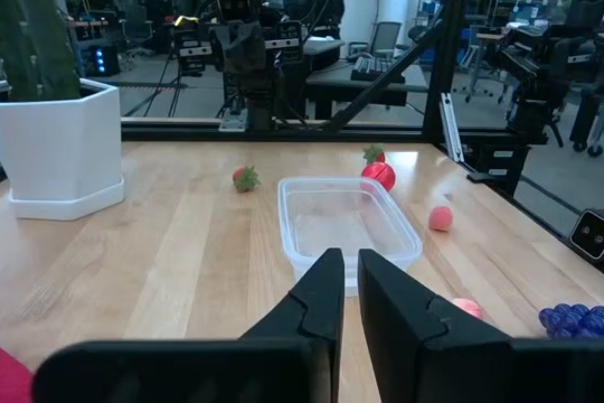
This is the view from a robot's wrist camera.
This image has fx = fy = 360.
1. Looking at this photo, what's the depth of the small red strawberry near column 245, row 180 (inches)?
19.6
2. Which side of the fingers is the small red strawberry near column 245, row 180 on, and how far over (inches)?
left by 4.5
